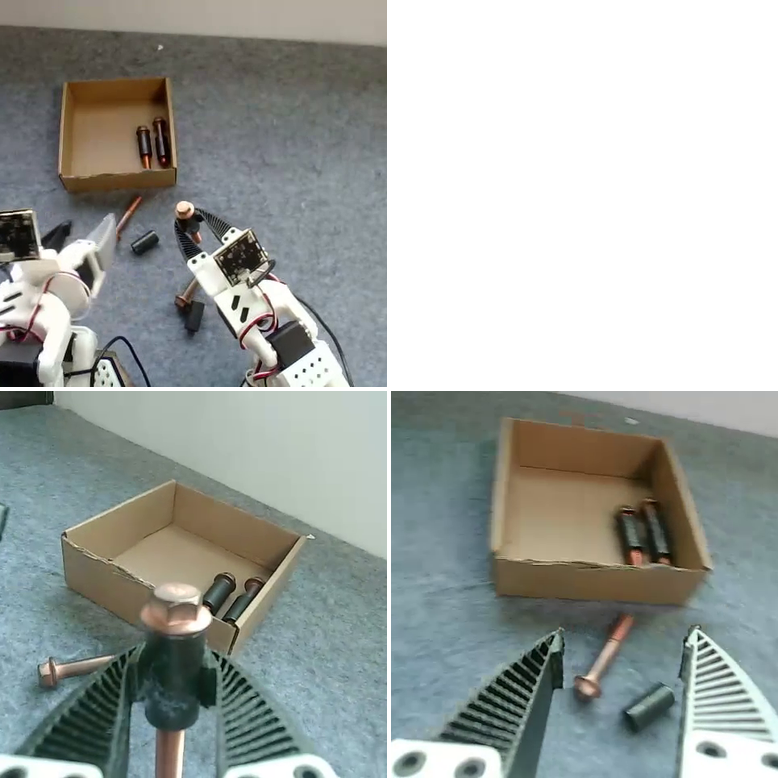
In terms of depth, which comes first from the camera: the copper bolt at (175, 609) or pixel (325, 423)? Reply in plain English.
Looks like the copper bolt at (175, 609).
How far do you reckon the copper bolt at (175, 609) is from pixel (376, 660)? Answer in meters. Reply in plain English.
Around 0.253 meters, point to point.
Pixel (316, 653) and the black sleeve at (172, 708): which one is nearer to the camera? Reply in plain English.
The black sleeve at (172, 708) is the nearer one.
What's the camera depth reading for pixel (120, 470)? Answer in meters. Reply in plain English.
The depth is 0.500 meters.
If I'm looking through this camera, how far away is pixel (376, 660)? Answer in meters. Reply in plain English.
That's 0.293 meters.
Roughly how far is pixel (120, 470) from the black sleeve at (172, 708) in the actual scene? Answer in meters. Reply in plain English.
About 0.445 meters apart.
How far do you reckon pixel (325, 423) is from pixel (316, 653)? Answer in meters. Reply in plain English.
Just about 0.271 meters.
